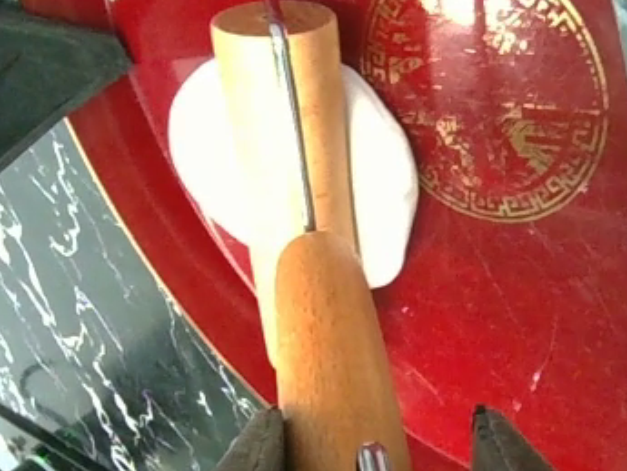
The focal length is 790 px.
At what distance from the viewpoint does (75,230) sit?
392mm

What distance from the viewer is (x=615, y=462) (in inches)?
8.76

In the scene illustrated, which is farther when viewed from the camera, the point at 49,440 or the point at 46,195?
the point at 49,440

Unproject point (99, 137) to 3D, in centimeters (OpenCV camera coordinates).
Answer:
(-7.3, -3.3, 28.8)

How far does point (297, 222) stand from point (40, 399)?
0.44m

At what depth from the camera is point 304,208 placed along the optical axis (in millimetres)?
204

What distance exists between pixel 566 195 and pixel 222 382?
0.23 meters

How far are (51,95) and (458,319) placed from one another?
0.15 metres

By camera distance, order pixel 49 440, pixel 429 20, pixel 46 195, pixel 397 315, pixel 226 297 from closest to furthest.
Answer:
1. pixel 429 20
2. pixel 397 315
3. pixel 226 297
4. pixel 46 195
5. pixel 49 440

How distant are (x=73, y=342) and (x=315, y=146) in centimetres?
32.1

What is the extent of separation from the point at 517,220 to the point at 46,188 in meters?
0.26

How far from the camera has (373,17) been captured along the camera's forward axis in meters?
0.20

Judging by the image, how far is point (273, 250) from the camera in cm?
21.5

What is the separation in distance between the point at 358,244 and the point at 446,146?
0.04 metres

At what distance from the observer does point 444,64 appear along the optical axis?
0.20m

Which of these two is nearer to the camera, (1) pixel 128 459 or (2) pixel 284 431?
(2) pixel 284 431

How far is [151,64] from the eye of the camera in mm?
276

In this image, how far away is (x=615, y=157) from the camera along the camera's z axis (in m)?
0.18

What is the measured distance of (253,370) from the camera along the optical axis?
299 millimetres

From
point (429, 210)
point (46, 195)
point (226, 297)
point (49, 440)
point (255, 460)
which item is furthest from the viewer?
point (49, 440)

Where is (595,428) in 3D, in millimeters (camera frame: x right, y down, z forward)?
(83, 57, 221)

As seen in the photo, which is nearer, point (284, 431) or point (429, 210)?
point (284, 431)

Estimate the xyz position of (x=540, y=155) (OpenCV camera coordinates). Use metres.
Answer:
(0.055, -0.019, 0.190)
